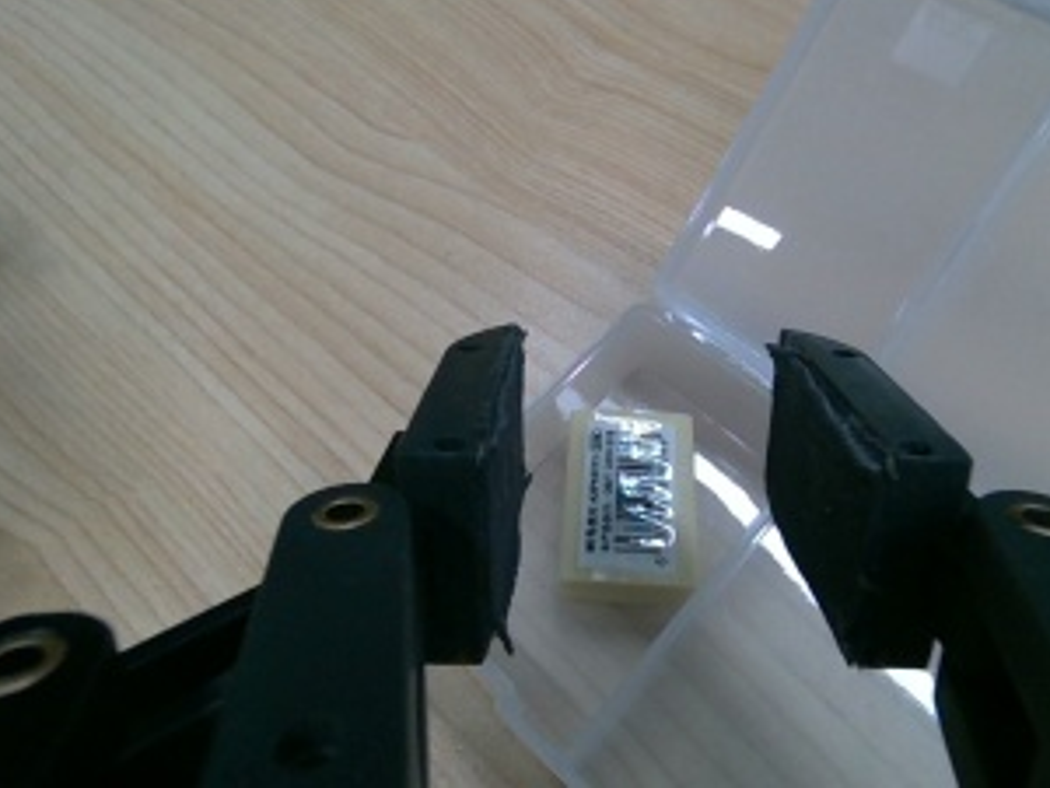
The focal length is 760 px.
[request] What is the true length of the small pale eraser, not its size in pixels? [cm]
[reply] I'd put the small pale eraser at 3.4 centimeters.
